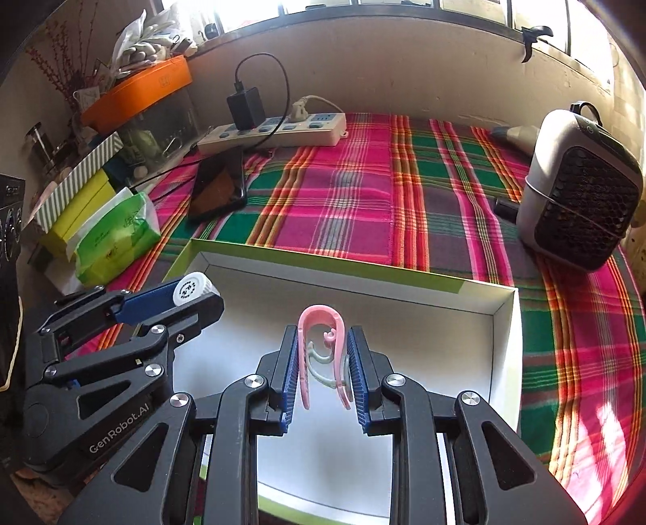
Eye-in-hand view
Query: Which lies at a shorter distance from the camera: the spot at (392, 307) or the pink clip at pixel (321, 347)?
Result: pink clip at pixel (321, 347)
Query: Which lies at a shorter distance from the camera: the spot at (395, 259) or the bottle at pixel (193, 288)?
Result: bottle at pixel (193, 288)
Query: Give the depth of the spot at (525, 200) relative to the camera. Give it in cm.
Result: 15.0
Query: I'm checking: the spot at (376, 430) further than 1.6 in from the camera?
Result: yes
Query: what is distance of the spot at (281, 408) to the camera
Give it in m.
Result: 0.071
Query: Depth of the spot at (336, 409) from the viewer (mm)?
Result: 130
